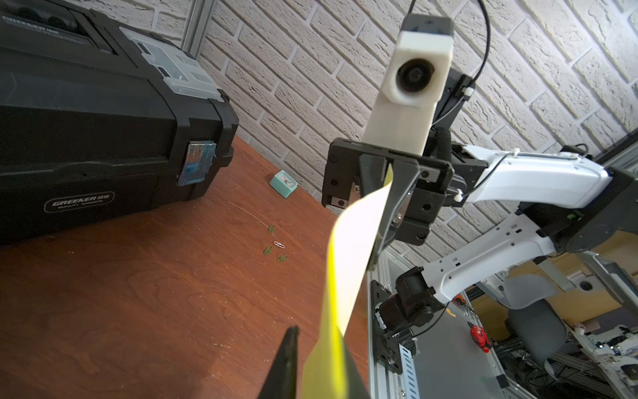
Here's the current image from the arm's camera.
**Which would the camera see as farther away: the point at 54,282 or the point at 421,62?
A: the point at 54,282
B: the point at 421,62**
A

**Depth reading at the point at 558,146?
A: 27.5 cm
B: 56.3 cm**
B

**Please report the distance between the lens and the point at 321,155.
A: 98.2 cm
B: 68.1 cm**
B

**Between the point at 168,84 and the point at 492,72, which is further from where the shot was taken?
A: the point at 492,72
B: the point at 168,84**
A

